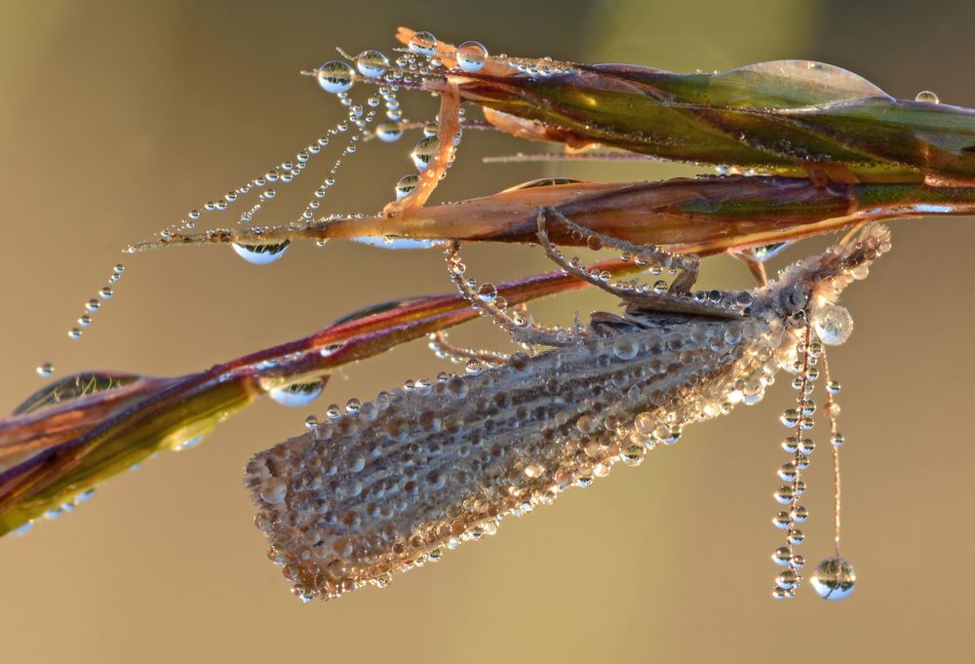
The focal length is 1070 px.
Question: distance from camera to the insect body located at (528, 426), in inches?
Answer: The insect body located at (528, 426) sits about 0.8 in away.

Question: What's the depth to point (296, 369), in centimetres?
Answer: It's 2.0 cm away.

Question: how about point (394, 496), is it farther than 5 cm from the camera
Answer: no

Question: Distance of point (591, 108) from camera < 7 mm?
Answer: no

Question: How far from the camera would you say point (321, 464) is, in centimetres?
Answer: Around 2.0 cm.

